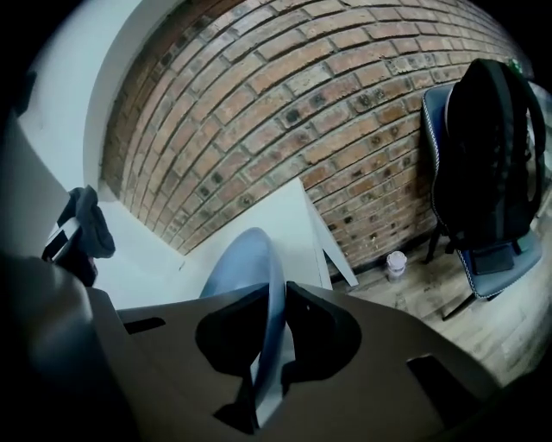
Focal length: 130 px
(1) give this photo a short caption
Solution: gripper view by a curved-looking brick wall
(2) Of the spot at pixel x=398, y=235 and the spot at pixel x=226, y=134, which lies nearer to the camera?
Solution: the spot at pixel x=226, y=134
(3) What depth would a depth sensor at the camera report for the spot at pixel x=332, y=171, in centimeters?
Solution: 35.7 cm
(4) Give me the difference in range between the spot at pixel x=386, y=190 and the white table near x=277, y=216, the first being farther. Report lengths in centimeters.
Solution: 5.0 cm
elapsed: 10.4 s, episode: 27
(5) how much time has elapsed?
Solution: 10.4 seconds have elapsed.
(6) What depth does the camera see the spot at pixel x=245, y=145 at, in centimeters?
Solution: 32.4 cm
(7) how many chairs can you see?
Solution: there's one chair.
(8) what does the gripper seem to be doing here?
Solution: holding a plate
